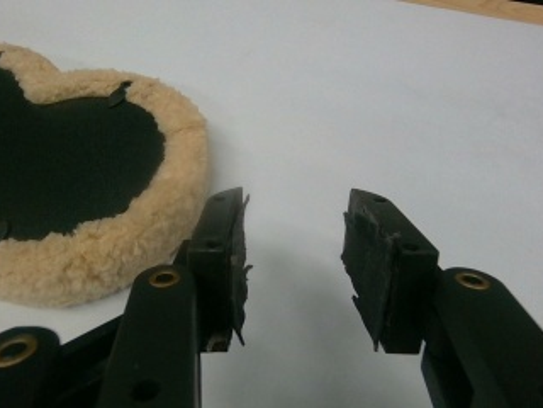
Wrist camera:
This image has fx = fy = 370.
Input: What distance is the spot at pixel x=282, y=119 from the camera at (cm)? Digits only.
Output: 22.7
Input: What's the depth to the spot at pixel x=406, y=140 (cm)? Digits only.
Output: 22.0
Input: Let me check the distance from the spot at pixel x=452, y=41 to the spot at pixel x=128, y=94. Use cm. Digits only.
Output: 24.5
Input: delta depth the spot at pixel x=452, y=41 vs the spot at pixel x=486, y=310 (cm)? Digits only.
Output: 22.5
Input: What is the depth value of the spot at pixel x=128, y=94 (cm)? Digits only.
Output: 19.2
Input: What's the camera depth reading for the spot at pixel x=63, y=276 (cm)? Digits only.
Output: 13.2
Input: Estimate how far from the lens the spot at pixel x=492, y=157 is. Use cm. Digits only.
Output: 21.3
